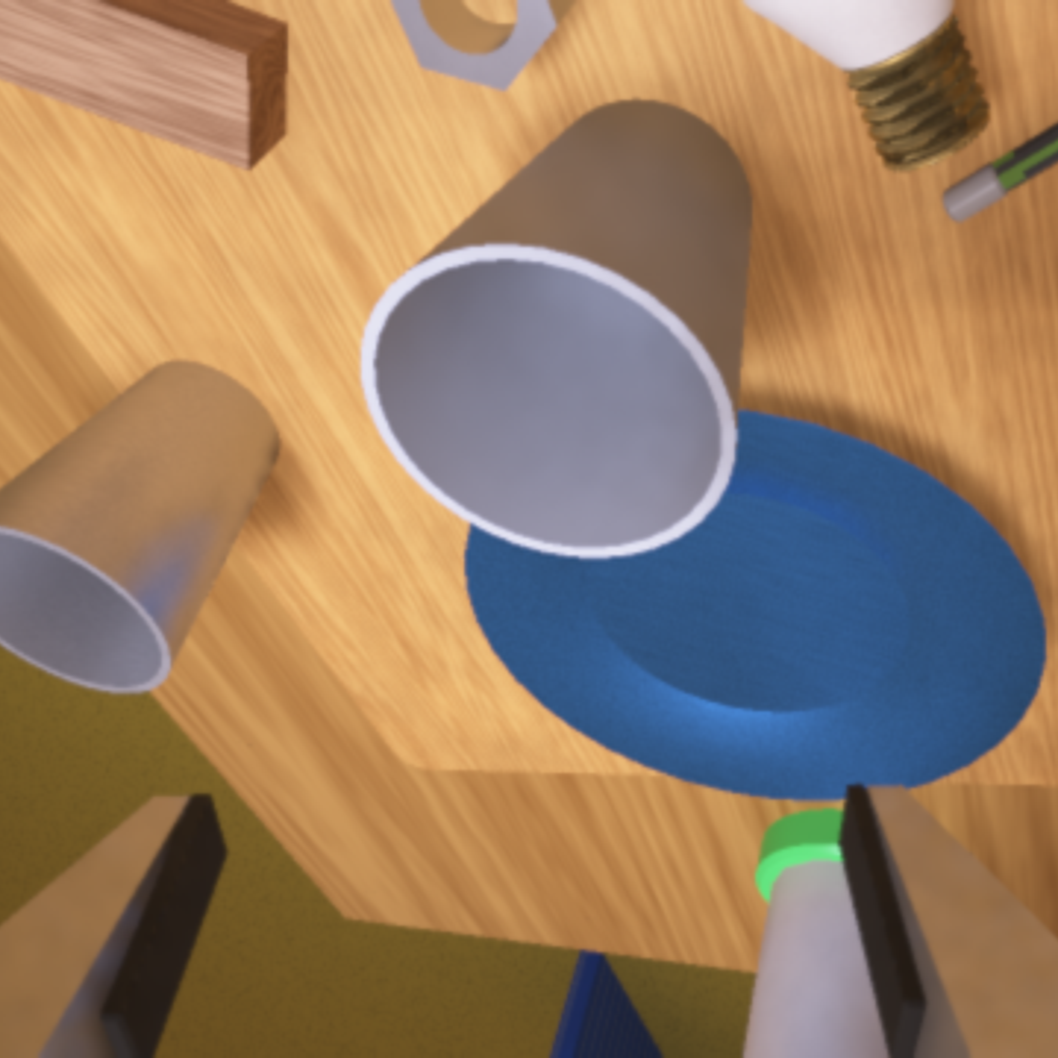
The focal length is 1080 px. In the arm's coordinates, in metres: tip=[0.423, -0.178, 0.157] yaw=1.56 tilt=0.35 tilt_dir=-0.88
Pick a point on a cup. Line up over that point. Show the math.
Cup: pixel (562, 354)
Where the gripper would land: (696, 349)
Offset right in the picture ≈ -0.048 m
Offset up in the picture ≈ -0.053 m
Picture right, in the arm's axes = (cos(yaw), sin(yaw)) = (cos(1.56), sin(1.56)) = (0.011, 1.000)
Picture up, in the arm's axes = (-sin(yaw), cos(yaw)) = (-1.000, 0.011)
Move = offset right * picture right + offset up * picture up = -0.048 * (0.011, 1.000) + (-0.053) * (-1.000, 0.011) = (0.052, -0.049) m
Target = tip + move = (0.423, -0.178) + (0.052, -0.049) = (0.475, -0.227) m
Length of the move = sqrt(0.052^2 + (-0.049)^2) = 0.071 m
Already lined up (within 0.02 m)? 0.071 >= 0.02, so no
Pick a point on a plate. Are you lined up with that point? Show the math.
Plate: pixel (783, 627)
Where the gripper would land: (696, 349)
Offset right in the picture ≈ 0.023 m
Offset up in the picture ≈ -0.189 m
Picture right, in the arm's axes = (cos(yaw), sin(yaw)) = (cos(1.56), sin(1.56)) = (0.011, 1.000)
Picture up, in the arm's axes = (-sin(yaw), cos(yaw)) = (-1.000, 0.011)
Move = offset right * picture right + offset up * picture up = 0.023 * (0.011, 1.000) + (-0.189) * (-1.000, 0.011) = (0.189, 0.021) m
Target = tip + move = (0.423, -0.178) + (0.189, 0.021) = (0.612, -0.157) m
Length of the move = sqrt(0.189^2 + 0.021^2) = 0.190 m
Lined up (within 0.02 m)? 0.190 >= 0.02, so no
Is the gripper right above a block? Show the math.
Block: pixel (154, 66)
Where the gripper would land: (696, 349)
Offset right in the picture ≈ -0.163 m
Offset up in the picture ≈ 0.010 m
Picture right, in the arm's axes = (cos(yaw), sin(yaw)) = (cos(1.56), sin(1.56)) = (0.011, 1.000)
Picture up, in the arm's axes = (-sin(yaw), cos(yaw)) = (-1.000, 0.011)
Move = offset right * picture right + offset up * picture up = -0.163 * (0.011, 1.000) + 0.010 * (-1.000, 0.011) = (-0.012, -0.163) m
Target = tip + move = (0.423, -0.178) + (-0.012, -0.163) = (0.411, -0.341) m
Length of the move = sqrt((-0.012)^2 + (-0.163)^2) = 0.163 m
Lined up (within 0.02 m)? 0.163 >= 0.02, so no
